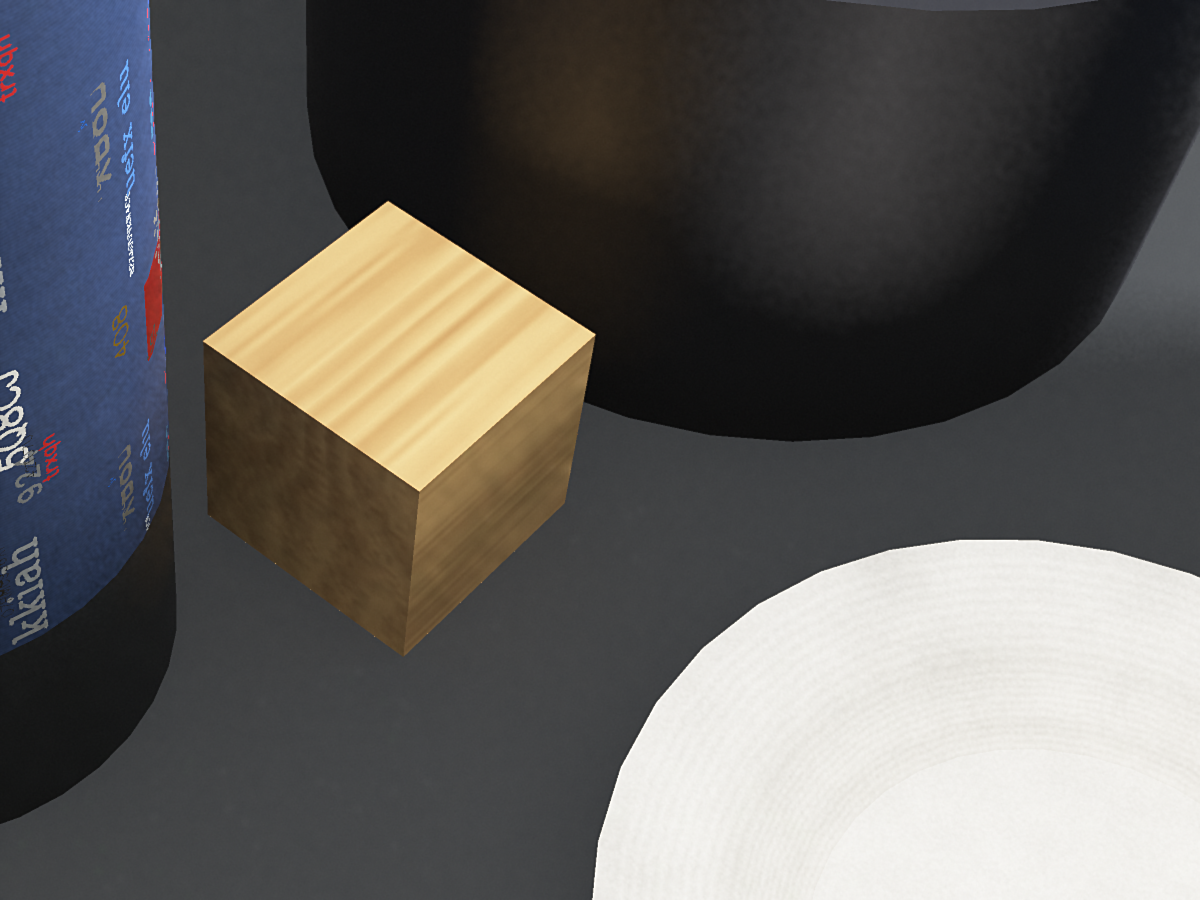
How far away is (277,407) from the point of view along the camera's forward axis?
30.0cm

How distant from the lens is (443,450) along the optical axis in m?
0.29

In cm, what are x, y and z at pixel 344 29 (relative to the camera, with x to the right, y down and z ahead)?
(-4.2, -7.0, 34.5)

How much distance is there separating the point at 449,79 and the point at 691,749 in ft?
0.36

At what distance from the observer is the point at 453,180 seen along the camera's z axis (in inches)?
13.32

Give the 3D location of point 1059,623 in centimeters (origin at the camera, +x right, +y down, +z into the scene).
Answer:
(7.2, 2.7, 32.5)

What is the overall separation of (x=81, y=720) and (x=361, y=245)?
0.08 m

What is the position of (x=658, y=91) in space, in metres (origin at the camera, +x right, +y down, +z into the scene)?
(0.008, -0.052, 0.302)

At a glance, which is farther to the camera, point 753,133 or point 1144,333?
point 1144,333

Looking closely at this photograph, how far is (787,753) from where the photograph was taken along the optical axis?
1.003 ft

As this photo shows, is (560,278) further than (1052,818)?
Yes

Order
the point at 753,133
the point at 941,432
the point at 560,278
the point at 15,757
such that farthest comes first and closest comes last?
the point at 941,432
the point at 560,278
the point at 753,133
the point at 15,757

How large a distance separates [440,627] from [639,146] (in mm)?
80

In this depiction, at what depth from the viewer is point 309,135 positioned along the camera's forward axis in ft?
1.29

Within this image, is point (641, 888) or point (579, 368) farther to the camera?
point (579, 368)

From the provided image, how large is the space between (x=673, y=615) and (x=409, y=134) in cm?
8.9

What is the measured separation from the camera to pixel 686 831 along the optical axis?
0.959 feet

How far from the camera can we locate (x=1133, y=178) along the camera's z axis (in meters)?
0.34

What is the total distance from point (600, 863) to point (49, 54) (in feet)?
0.44

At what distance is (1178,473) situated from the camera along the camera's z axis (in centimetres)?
36.6

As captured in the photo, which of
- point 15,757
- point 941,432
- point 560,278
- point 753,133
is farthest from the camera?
point 941,432

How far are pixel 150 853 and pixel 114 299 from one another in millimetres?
92

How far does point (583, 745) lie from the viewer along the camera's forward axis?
1.032 feet
